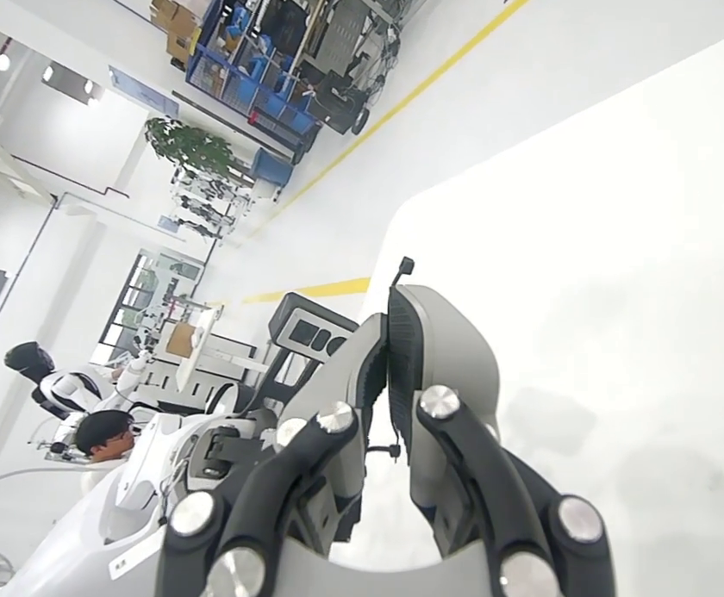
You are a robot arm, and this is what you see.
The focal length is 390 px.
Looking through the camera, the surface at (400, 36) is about 3.60 metres away.
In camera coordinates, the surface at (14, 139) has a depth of 5.58 metres.
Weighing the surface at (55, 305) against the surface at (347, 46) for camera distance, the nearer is the surface at (347, 46).
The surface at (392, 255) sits 0.59 metres from the camera.
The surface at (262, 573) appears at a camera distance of 0.06 metres.
